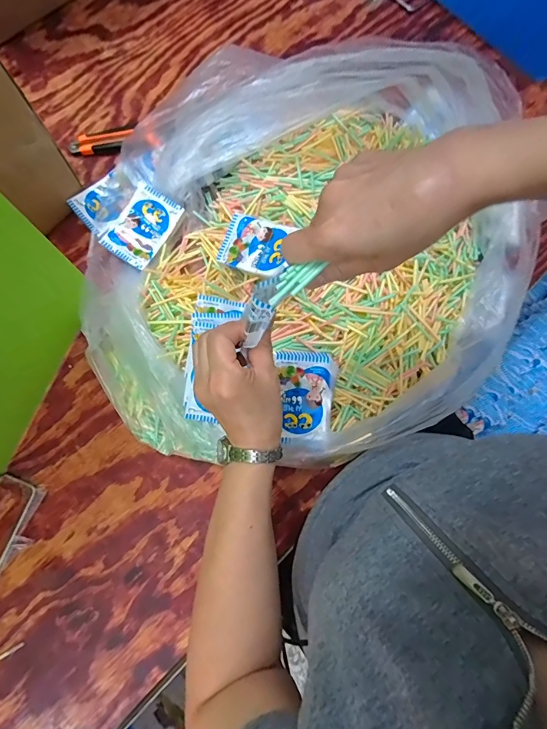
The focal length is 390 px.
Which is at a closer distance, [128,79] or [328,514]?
[328,514]

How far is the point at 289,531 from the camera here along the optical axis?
51.5cm

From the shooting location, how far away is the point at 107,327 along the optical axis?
20.31 inches

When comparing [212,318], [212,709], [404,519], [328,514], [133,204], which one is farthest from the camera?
[133,204]

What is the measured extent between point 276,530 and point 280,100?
1.886 ft

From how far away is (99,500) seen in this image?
0.511 m

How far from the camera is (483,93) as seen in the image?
0.454 meters

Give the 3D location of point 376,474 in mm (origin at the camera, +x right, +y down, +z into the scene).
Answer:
(110, 118, 422)

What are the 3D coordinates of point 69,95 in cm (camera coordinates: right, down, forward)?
(-33.6, -44.1, 63.4)

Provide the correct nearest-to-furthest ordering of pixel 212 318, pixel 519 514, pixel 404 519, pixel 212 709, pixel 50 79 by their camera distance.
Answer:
pixel 519 514 < pixel 404 519 < pixel 212 709 < pixel 212 318 < pixel 50 79

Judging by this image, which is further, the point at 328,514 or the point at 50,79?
the point at 50,79

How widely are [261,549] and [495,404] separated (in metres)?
0.637

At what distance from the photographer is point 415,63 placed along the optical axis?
0.467 m

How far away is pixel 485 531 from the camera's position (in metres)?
0.220

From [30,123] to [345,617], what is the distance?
573mm

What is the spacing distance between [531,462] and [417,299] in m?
0.294

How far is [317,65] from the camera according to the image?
1.498ft

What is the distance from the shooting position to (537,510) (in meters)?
0.223

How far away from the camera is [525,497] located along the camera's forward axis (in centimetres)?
23.1

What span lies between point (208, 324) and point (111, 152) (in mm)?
360

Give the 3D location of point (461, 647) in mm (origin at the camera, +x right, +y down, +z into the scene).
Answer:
(94, 142, 198)

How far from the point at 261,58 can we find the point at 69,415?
1.806 feet

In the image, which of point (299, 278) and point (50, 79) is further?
point (50, 79)
